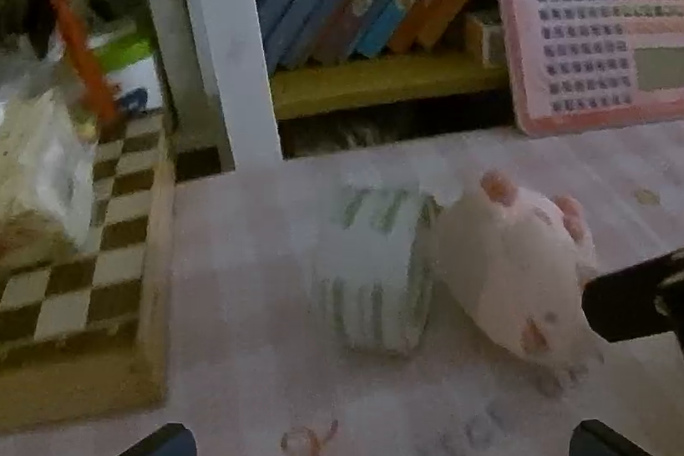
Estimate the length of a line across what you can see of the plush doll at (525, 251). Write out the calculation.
Physical size: about 7.9 cm
Edges: (493, 341), (545, 197)
Size in the image = sqrt((545 - 493)^2 + (341 - 197)^2) = 153 px
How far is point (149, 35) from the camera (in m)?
0.488
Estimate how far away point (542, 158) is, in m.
0.479
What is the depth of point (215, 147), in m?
0.544
